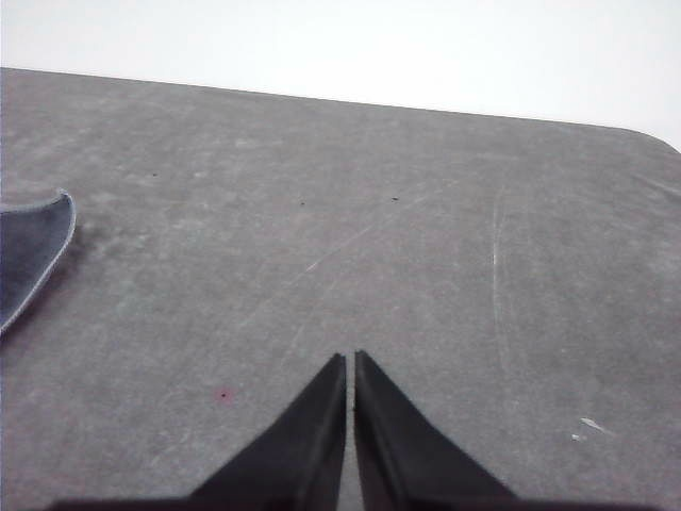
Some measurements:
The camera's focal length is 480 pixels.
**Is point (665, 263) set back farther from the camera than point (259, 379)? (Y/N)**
Y

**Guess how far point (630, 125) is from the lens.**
69.2 cm

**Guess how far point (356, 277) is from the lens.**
34.6 cm

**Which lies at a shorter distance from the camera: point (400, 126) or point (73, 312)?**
point (73, 312)

